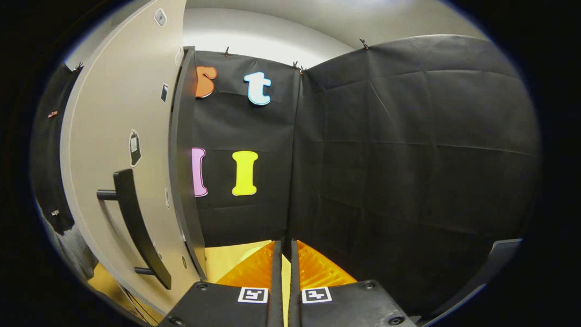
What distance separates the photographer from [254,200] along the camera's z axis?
1.025 m

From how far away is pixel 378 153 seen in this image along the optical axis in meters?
0.663

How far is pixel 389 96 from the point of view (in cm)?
59.6

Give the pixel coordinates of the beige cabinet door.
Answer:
(113, 117)

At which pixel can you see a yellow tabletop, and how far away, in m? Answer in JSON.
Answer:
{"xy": [223, 264], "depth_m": 0.542}

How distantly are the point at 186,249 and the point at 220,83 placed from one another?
93.9 centimetres

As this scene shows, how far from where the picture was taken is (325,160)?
0.925 metres

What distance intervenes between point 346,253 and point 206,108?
1.162 meters

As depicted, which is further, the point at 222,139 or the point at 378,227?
the point at 222,139

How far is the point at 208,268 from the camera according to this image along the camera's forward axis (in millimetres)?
487

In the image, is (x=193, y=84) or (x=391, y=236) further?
(x=391, y=236)

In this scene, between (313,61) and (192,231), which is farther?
(313,61)

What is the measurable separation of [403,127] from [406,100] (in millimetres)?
129

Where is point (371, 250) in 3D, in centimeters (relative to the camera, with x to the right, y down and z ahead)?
(38.2, 46.1, 64.3)

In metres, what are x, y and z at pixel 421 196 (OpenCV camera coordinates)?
(0.491, 0.139, 0.496)

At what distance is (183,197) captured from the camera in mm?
373

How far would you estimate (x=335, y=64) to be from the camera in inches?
33.03

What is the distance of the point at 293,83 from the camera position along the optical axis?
107.6 cm

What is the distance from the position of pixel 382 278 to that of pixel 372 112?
89.4 cm
